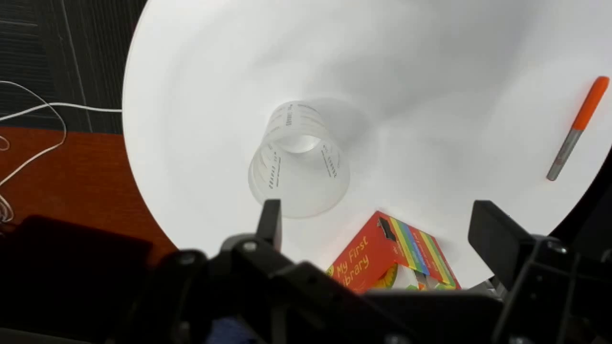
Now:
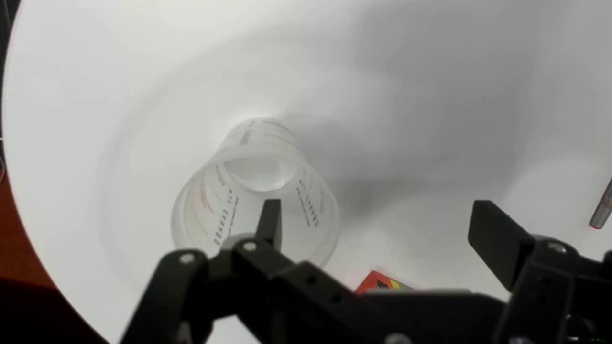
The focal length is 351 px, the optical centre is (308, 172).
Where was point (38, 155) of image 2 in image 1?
[144, 127]
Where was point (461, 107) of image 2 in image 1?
[443, 90]
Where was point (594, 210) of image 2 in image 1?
[550, 166]
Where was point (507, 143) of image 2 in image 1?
[479, 116]
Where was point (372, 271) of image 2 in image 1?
[376, 211]
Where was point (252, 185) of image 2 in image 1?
[290, 149]
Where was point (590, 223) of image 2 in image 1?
[546, 177]
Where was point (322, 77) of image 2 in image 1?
[340, 70]
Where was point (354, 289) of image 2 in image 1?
[363, 224]
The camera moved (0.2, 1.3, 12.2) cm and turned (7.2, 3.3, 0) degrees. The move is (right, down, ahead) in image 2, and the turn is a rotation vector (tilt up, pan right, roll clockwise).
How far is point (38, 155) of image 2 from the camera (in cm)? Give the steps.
Match in image 1: (144, 127)
Lens distortion: small
Corrected for the turn = (144, 127) rotated by (-7.2, -3.3, 0) degrees = (120, 171)
Parallax in x = 120 - 38 = 82 px
Pixels from centre = 120 - 308 = -188 px
Depth = (focal length * move right - pixels from centre * move ahead) / parallax = (351 * 0.2 - (-188) * 12.2) / 82 = (70.2 - (-2293.6)) / 82 = 2363.8 / 82 = 28.8 cm
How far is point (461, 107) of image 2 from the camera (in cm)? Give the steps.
Match in image 1: (443, 90)
Lens distortion: small
Corrected for the turn = (443, 90) rotated by (-7.2, -3.3, 0) degrees = (418, 137)
Parallax in x = 418 - 461 = -43 px
Pixels from centre = 418 - 308 = 110 px
Depth = (focal length * move right - pixels from centre * move ahead) / parallax = (351 * 0.2 - 110 * 12.2) / (-43) = (70.2 - 1342) / (-43) = -1271.8 / (-43) = 29.6 cm
